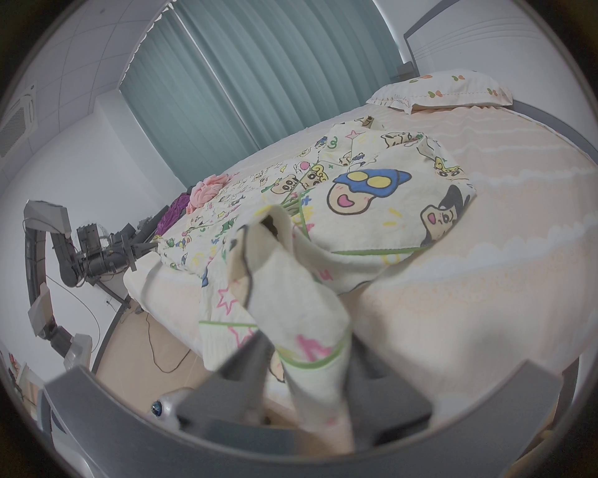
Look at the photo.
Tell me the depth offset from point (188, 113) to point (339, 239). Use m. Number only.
-1.288
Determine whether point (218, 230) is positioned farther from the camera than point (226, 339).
yes
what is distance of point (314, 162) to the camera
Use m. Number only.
0.297
